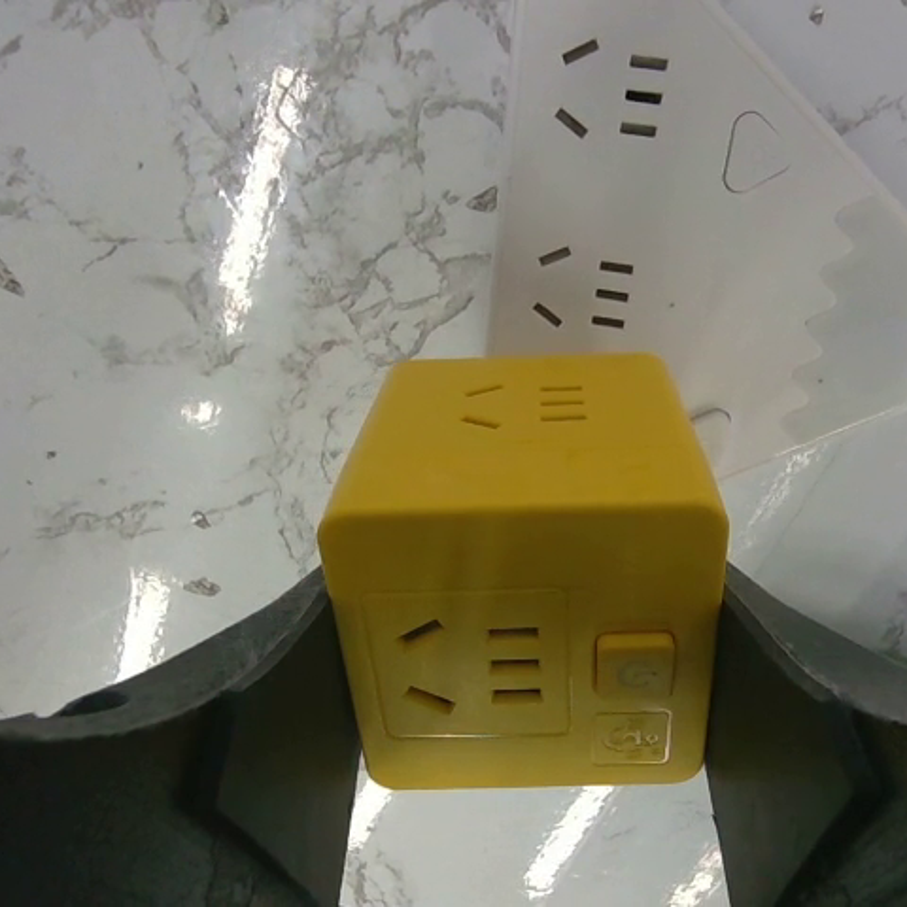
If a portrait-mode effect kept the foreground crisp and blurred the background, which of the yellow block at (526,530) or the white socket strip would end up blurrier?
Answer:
the white socket strip
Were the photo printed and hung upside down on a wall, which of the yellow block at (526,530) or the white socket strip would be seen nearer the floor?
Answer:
the white socket strip
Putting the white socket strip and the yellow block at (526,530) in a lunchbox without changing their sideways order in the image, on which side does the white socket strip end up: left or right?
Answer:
right
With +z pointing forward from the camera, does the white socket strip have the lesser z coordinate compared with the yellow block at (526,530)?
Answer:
no
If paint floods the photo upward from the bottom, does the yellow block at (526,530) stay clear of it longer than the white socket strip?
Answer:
no
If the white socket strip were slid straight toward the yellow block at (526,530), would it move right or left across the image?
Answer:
left
